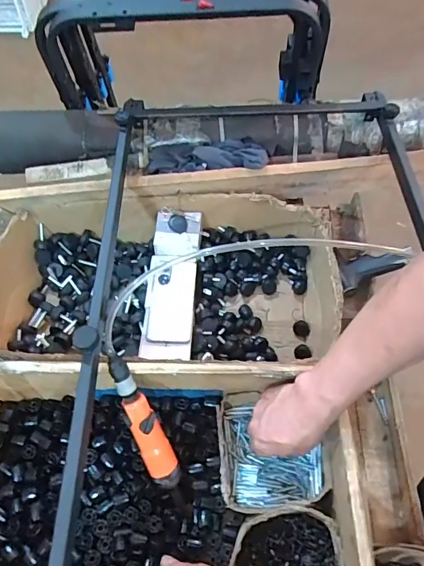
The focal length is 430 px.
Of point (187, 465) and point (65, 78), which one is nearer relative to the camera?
point (187, 465)

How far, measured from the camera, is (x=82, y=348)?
52.3 centimetres

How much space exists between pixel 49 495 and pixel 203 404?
9.75 inches

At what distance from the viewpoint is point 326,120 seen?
2.685ft

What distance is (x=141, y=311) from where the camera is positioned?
0.78 meters

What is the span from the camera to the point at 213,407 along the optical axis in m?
0.65

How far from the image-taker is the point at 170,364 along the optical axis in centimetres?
57.7

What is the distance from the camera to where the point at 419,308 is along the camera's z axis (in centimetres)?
41.4

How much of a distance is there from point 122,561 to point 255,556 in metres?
0.18

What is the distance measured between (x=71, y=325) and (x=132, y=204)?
0.835 feet

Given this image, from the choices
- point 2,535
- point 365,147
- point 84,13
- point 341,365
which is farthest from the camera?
point 365,147

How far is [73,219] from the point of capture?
2.822 feet

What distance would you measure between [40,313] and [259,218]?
454mm

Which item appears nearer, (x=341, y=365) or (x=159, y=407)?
(x=341, y=365)

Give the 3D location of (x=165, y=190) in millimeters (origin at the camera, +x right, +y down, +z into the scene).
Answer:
(-87, -173, 797)

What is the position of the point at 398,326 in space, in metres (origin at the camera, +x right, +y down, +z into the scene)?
(0.185, 0.043, 0.428)

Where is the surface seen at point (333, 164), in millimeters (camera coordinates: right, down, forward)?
(220, -216, 776)

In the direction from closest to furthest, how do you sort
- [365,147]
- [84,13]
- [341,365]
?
1. [341,365]
2. [84,13]
3. [365,147]

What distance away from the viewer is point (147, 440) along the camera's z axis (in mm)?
578

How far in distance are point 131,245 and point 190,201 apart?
168 mm

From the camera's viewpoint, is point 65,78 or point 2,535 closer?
point 2,535

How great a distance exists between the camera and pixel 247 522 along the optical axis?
55.7cm

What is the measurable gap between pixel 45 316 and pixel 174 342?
0.29 metres
